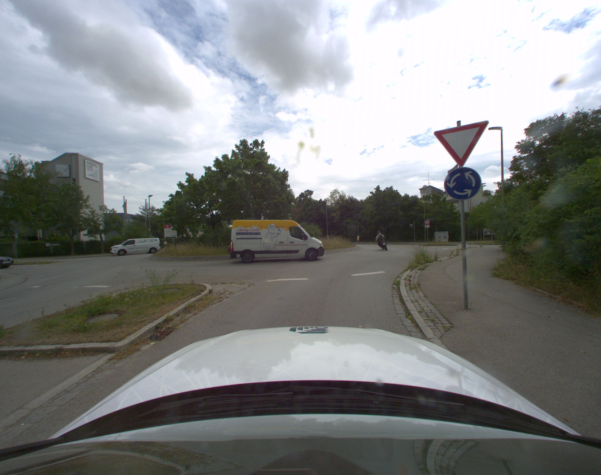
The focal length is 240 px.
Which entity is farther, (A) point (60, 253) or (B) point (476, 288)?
(A) point (60, 253)

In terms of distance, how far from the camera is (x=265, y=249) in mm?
13513

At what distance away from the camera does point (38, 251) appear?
29.2 meters

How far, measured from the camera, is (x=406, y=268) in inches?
384

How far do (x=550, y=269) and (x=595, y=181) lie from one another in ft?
7.20

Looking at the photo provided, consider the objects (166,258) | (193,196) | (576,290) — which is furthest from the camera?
(193,196)

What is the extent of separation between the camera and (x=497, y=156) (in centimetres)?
391

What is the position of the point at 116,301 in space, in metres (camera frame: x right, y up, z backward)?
(-4.18, -1.44, -5.48)

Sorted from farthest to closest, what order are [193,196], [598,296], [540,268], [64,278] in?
[193,196], [64,278], [540,268], [598,296]

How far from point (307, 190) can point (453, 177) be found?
2318 inches

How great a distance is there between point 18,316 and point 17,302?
2.02 m

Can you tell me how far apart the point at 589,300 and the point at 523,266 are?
102 inches

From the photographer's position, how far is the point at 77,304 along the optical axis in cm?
602

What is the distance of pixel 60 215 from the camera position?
2893cm

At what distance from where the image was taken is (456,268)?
28.9ft

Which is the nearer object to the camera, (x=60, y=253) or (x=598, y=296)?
(x=598, y=296)

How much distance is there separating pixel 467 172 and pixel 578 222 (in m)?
2.04

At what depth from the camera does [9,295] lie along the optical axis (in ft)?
24.8

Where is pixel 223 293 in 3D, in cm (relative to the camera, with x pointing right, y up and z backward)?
(-211, -151, -657)

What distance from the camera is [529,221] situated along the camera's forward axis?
4742 millimetres

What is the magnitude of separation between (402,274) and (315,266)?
13.0ft

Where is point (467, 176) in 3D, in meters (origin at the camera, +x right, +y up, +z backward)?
(3.04, 1.09, -4.23)

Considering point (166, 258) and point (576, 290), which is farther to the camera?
point (166, 258)
